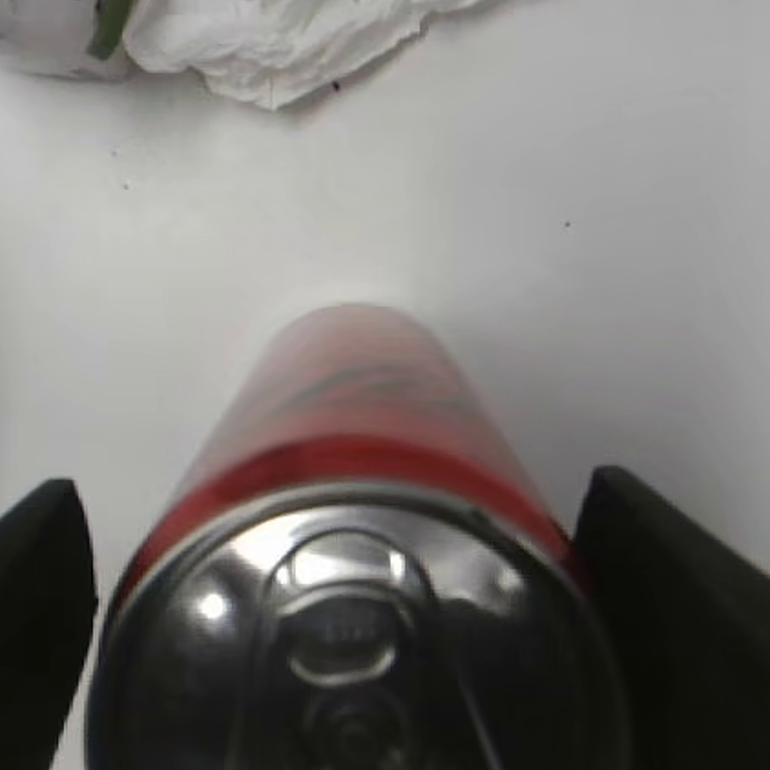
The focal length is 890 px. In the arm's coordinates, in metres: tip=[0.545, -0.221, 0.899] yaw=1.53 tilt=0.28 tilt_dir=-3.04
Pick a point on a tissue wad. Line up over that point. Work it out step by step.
Tissue wad: at (274, 28)
Where the gripper would land: (336, 549)
Offset right in the image ≈ -0.014 m
Offset up in the image ≈ 0.083 m
Image right, in the arm's axes = (cos(yaw), sin(yaw)) = (cos(1.53), sin(1.53)) = (0.041, 0.999)
Image up, in the arm's axes = (-sin(yaw), cos(yaw)) = (-0.999, 0.041)
Move = offset right × image right + offset up × image up = -0.014 × (0.041, 0.999) + 0.083 × (-0.999, 0.041) = (-0.083, -0.011) m
Goal = tip + move = (0.545, -0.221) + (-0.083, -0.011) = (0.462, -0.232) m
Length of the move = √((-0.083)² + (-0.011)²) = 0.084 m
Lined up before the move (within 0.02 m)? 0.084 ≥ 0.02, so no
